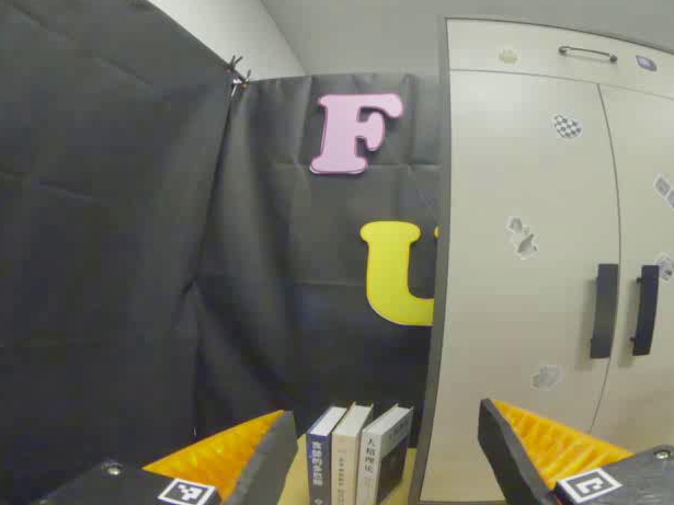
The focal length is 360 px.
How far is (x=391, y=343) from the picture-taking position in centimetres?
95.5

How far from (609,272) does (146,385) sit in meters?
1.066

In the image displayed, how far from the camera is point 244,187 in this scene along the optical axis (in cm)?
106.4

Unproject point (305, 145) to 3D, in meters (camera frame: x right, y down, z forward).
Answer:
(-0.109, -0.392, 1.083)

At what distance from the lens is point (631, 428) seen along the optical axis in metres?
0.360

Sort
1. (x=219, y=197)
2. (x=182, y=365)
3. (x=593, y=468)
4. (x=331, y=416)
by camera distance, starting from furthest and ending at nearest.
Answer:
(x=219, y=197) → (x=182, y=365) → (x=331, y=416) → (x=593, y=468)

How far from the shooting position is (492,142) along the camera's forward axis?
468mm

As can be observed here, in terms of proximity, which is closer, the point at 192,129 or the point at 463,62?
the point at 463,62

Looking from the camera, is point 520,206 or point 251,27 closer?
point 520,206

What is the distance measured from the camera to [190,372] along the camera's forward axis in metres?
0.939

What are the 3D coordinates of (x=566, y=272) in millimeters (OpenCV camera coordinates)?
(326, 36, 425)

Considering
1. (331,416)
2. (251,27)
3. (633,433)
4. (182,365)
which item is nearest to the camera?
(633,433)

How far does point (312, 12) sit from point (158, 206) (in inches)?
70.20

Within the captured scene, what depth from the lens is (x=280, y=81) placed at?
44.78 inches

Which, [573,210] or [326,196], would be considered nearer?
[573,210]

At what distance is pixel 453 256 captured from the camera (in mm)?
475

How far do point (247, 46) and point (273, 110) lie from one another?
823 mm

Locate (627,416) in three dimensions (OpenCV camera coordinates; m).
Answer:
(0.466, 0.325, 0.367)

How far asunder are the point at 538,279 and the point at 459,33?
0.514 meters

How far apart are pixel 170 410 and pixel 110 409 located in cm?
20.4

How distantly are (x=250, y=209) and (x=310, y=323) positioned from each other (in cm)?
43.0

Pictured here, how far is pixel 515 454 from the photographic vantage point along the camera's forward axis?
0.307ft

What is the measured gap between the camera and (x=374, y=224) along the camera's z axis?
99.1cm
